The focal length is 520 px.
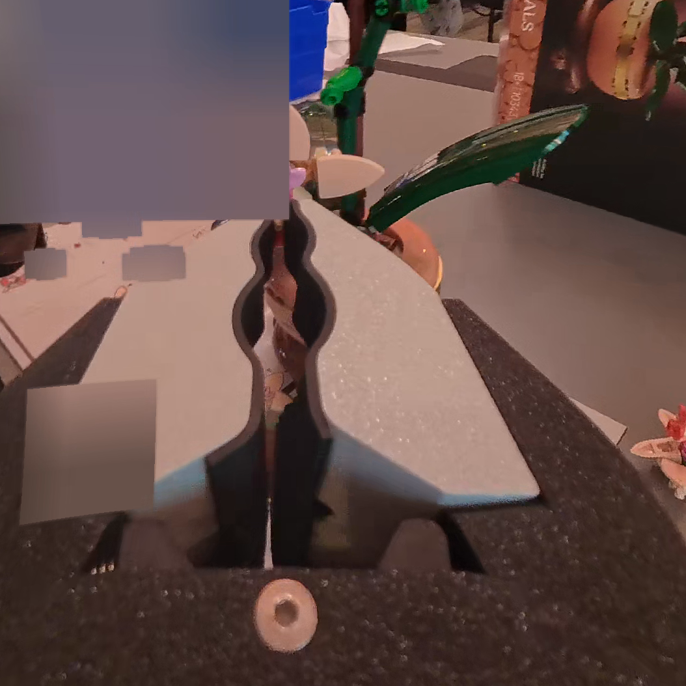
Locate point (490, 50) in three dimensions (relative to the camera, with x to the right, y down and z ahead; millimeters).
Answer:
(209, -423, 710)

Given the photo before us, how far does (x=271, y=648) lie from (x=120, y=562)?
1.9cm

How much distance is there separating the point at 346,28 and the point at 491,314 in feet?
2.248

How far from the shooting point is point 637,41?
30.6cm

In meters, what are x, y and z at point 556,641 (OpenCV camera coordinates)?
(0.019, 0.026, 0.056)

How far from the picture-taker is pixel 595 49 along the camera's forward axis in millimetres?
323

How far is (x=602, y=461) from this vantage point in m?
0.075

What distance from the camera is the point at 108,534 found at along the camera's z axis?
6.2cm

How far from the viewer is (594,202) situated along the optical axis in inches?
15.17

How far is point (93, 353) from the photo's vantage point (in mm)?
80

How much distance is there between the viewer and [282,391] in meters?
0.247

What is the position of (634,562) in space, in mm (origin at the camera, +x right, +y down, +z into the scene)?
(31, 22, 66)

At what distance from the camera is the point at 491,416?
0.078 m

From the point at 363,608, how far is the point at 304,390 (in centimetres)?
3.1

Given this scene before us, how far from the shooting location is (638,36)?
304 mm
